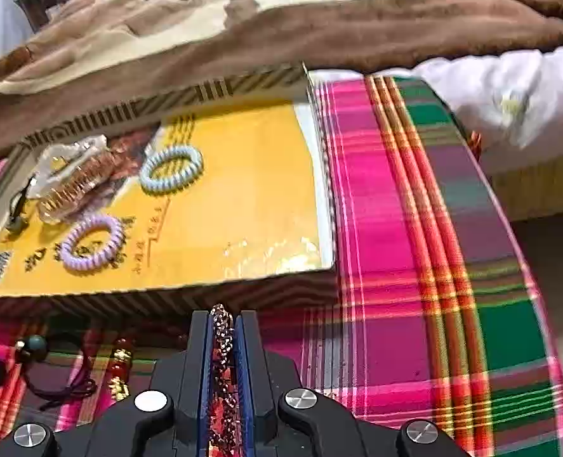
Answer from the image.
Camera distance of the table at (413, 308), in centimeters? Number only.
20.2
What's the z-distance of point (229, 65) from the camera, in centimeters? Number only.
55.3
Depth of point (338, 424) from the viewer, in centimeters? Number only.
7.2
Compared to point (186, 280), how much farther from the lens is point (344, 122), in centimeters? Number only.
8.7
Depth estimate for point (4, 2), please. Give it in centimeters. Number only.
155.6
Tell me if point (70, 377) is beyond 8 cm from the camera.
Yes
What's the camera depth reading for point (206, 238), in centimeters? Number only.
25.8
